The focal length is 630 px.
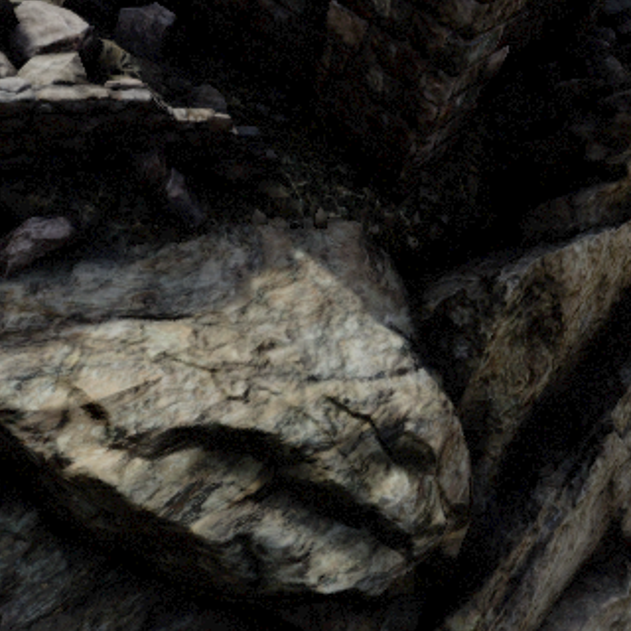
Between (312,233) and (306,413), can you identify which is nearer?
(306,413)

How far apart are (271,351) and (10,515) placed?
2012 millimetres

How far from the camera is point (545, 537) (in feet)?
20.6

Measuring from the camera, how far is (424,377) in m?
5.50

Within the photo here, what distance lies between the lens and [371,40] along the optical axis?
5610 mm

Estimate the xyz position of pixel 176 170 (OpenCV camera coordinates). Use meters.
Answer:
(-1.12, -1.22, 5.45)

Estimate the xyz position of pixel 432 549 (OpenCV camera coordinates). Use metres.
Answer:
(0.99, 1.91, 5.15)

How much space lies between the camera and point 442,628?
225 inches

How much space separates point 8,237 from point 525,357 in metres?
4.57

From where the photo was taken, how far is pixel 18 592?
14.8 feet

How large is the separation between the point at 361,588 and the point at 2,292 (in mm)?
3353

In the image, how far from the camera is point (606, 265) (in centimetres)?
669

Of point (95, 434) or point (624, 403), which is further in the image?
point (624, 403)

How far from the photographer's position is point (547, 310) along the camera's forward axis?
600 centimetres

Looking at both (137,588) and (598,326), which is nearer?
(137,588)

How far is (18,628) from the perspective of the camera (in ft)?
14.5

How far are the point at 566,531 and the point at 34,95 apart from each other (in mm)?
6245

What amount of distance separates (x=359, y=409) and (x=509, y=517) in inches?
97.1

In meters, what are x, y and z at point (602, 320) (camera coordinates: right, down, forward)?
(3.57, 0.06, 7.38)

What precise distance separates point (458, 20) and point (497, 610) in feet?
17.5

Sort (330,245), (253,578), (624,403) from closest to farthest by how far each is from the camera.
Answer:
(253,578) < (330,245) < (624,403)

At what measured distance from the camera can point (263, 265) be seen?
18.3 feet

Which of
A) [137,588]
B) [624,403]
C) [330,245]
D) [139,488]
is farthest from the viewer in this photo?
[624,403]
